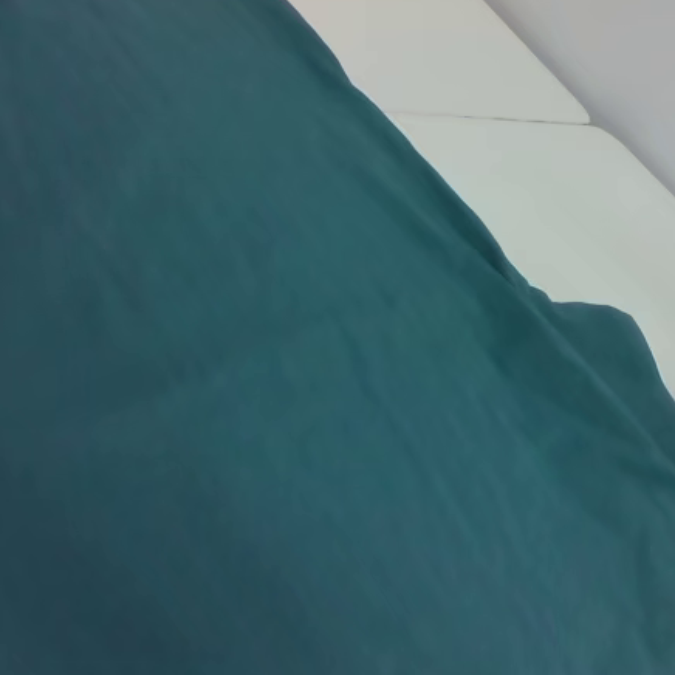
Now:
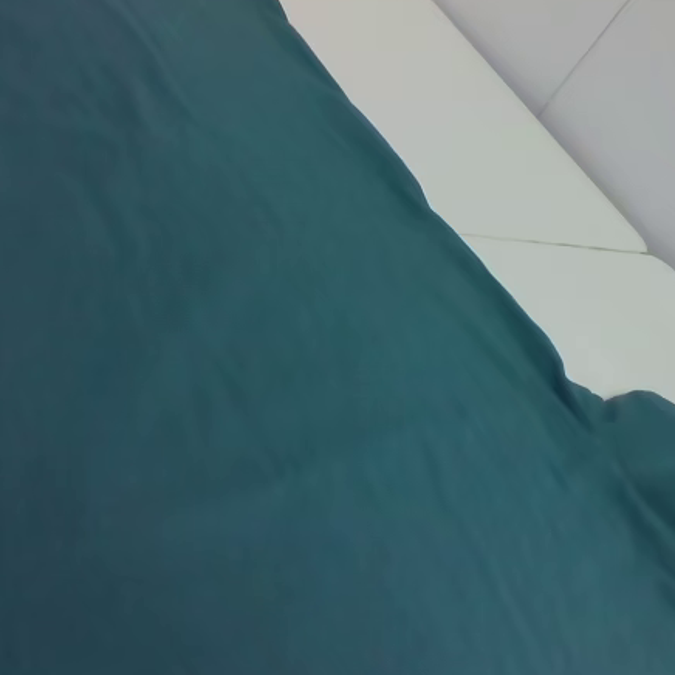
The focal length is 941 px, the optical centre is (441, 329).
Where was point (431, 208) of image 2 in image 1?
[352, 83]
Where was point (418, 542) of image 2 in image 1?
[344, 441]
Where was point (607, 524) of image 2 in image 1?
[551, 406]
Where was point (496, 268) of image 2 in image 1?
[425, 146]
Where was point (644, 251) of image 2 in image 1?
[587, 122]
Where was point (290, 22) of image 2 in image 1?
out of view
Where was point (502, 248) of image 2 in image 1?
[432, 124]
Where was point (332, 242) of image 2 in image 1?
[237, 123]
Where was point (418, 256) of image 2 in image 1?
[338, 136]
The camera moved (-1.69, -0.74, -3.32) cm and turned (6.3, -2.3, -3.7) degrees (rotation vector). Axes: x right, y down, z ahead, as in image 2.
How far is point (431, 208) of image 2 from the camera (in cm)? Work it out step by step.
In image 1: (352, 83)
Lens distortion: small
With the camera's turn undone = (352, 83) rotated by (-6.3, 2.3, 3.7) degrees = (404, 187)
Disparity in x = 404 - 431 = -27 px
Pixels from centre = 404 - 441 = -37 px
Depth = (focal length * move right - pixels from centre * move ahead) / disparity = (941 * (-1.69) - (-37) * (-3.32)) / (-27) = (-1590.29 - 122.84) / (-27) = -1713.13 / (-27) = 63.4 cm
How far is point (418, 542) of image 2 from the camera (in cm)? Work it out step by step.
In image 1: (344, 441)
Lens distortion: small
With the camera's turn undone = (344, 441) rotated by (-6.3, 2.3, 3.7) degrees = (370, 542)
Disparity in x = 370 - 418 = -48 px
Pixels from centre = 370 - 441 = -71 px
Depth = (focal length * move right - pixels from centre * move ahead) / disparity = (941 * (-1.69) - (-71) * (-3.32)) / (-48) = (-1590.29 - 235.72) / (-48) = -1826.01 / (-48) = 38.0 cm
